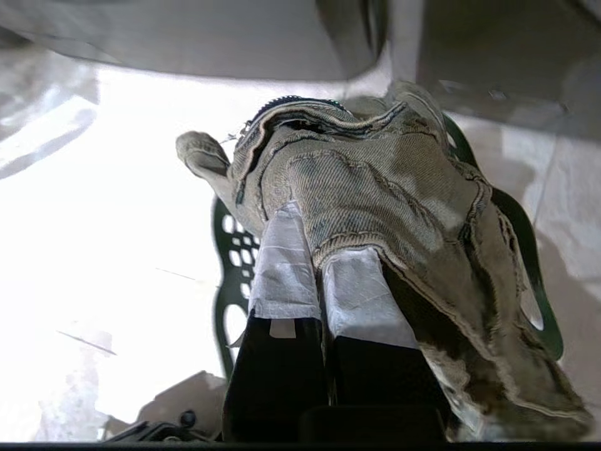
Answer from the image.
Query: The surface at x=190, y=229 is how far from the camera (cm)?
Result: 78.0
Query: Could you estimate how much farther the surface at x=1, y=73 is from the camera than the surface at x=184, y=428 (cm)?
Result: 29.7
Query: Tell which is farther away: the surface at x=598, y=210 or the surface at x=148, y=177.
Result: surface at x=148, y=177
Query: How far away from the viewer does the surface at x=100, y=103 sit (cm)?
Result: 82.4
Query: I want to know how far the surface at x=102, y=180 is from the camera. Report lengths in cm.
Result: 82.3
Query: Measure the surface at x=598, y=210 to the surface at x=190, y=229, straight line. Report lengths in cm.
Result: 68.1
